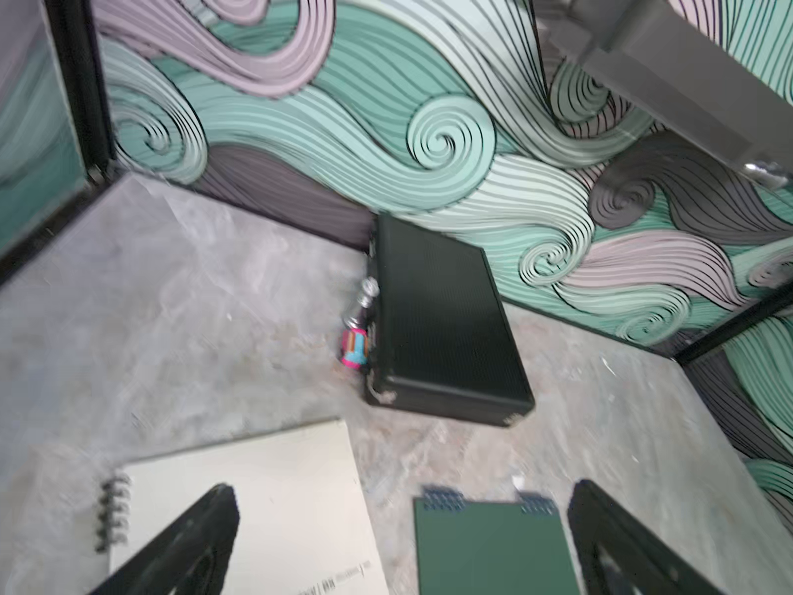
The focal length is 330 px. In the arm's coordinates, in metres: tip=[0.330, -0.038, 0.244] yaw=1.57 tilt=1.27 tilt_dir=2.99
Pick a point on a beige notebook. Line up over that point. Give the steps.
Beige notebook: pixel (251, 504)
Spot straight below the gripper: (273, 587)
Error right in the picture ≈ -0.030 m
Error up in the picture ≈ 0.050 m
Picture right, in the arm's axes = (cos(yaw), sin(yaw)) = (cos(1.57), sin(1.57)) = (0.001, 1.000)
Picture up, in the arm's axes = (-sin(yaw), cos(yaw)) = (-1.000, 0.001)
Move = error right × picture right + error up × picture up = -0.030 × (0.001, 1.000) + 0.050 × (-1.000, 0.001) = (-0.050, -0.030) m
Target = tip + move = (0.330, -0.038) + (-0.050, -0.030) = (0.280, -0.068) m
Length of the move = √((-0.050)² + (-0.030)²) = 0.058 m
Lined up to begin with (within 0.02 m)? 0.058 ≥ 0.02, so no
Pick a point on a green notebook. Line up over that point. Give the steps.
Green notebook: pixel (494, 551)
Spot straight below the gripper: (273, 587)
Error right in the picture ≈ 0.207 m
Error up in the picture ≈ 0.033 m
Picture right, in the arm's axes = (cos(yaw), sin(yaw)) = (cos(1.57), sin(1.57)) = (0.001, 1.000)
Picture up, in the arm's axes = (-sin(yaw), cos(yaw)) = (-1.000, 0.001)
Move = error right × picture right + error up × picture up = 0.207 × (0.001, 1.000) + 0.033 × (-1.000, 0.001) = (-0.033, 0.207) m
Target = tip + move = (0.330, -0.038) + (-0.033, 0.207) = (0.297, 0.169) m
Length of the move = √((-0.033)² + 0.207²) = 0.210 m
Lined up to begin with (within 0.02 m)? 0.210 ≥ 0.02, so no
